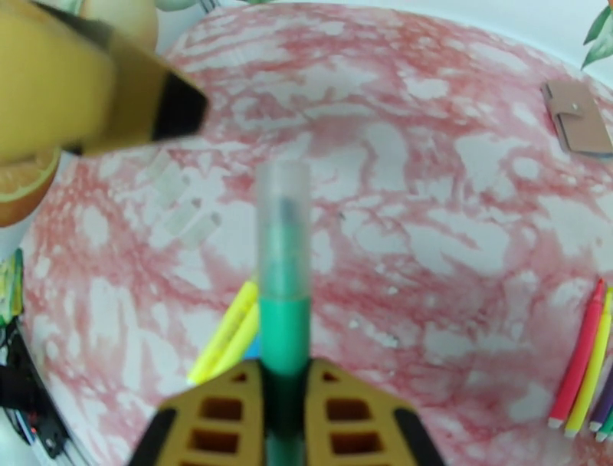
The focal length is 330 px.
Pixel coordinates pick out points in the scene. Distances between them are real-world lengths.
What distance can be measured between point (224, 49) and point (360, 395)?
0.505 m

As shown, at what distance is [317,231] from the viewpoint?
0.258 metres

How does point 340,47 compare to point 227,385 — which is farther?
point 340,47

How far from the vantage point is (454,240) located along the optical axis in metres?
0.220

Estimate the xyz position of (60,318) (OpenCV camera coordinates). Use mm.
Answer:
(-287, 121, 302)

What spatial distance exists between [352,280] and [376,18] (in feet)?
1.226

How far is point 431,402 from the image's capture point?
0.173m

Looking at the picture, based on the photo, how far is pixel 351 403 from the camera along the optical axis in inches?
2.60

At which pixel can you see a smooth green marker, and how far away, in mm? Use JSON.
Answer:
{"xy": [284, 337], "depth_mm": 79}

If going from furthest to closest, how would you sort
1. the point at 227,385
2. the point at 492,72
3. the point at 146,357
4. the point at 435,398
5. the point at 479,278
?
the point at 492,72, the point at 146,357, the point at 479,278, the point at 435,398, the point at 227,385

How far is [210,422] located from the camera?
56 mm

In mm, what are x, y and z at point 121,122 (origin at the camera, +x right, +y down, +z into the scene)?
(-66, -38, 107)

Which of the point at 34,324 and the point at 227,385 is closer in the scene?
the point at 227,385

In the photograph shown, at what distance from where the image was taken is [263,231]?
3.15 inches

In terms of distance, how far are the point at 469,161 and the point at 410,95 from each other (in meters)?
0.098

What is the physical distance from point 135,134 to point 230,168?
0.209 m

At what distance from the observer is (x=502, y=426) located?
145 millimetres

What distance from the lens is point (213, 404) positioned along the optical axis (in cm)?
6.6
